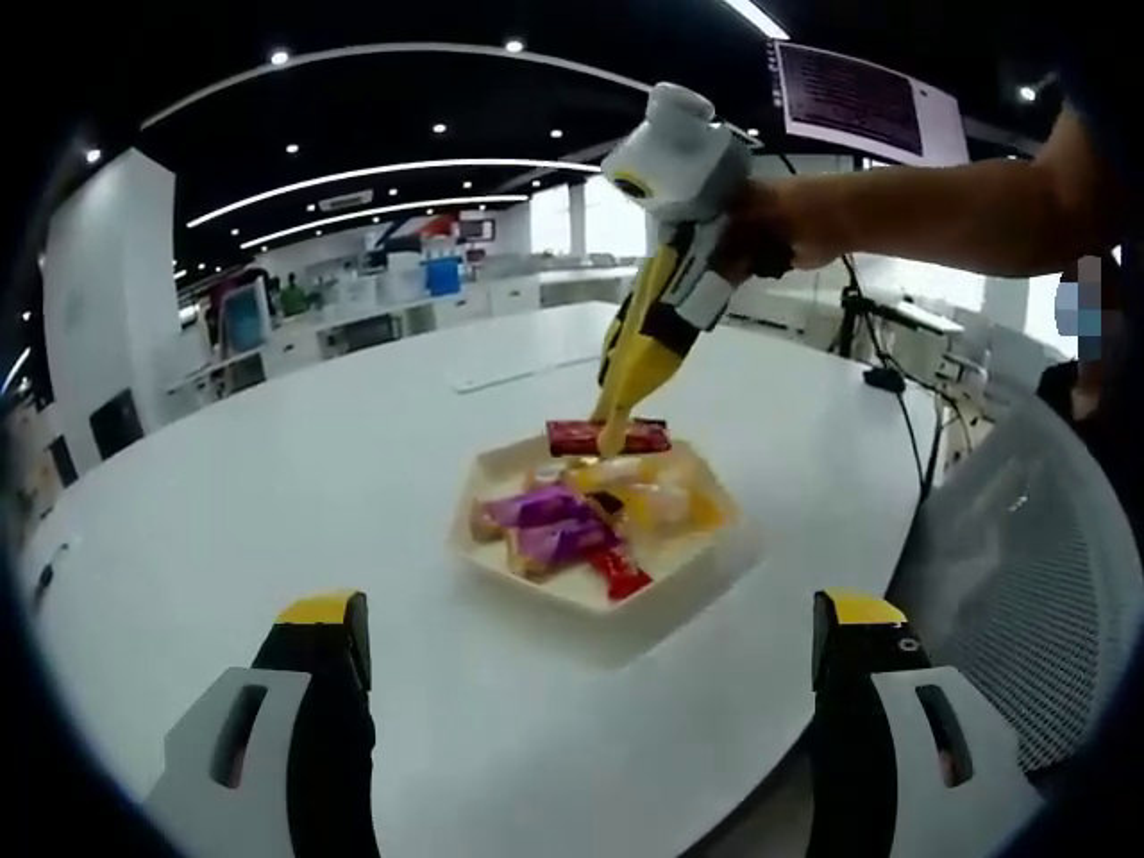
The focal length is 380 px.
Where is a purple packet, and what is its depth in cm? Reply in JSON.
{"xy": [538, 549], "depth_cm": 23.4}
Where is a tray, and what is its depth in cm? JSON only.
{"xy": [497, 469], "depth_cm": 33.0}
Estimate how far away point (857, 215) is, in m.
0.153
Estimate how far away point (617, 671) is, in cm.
17.7
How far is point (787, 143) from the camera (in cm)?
314.3
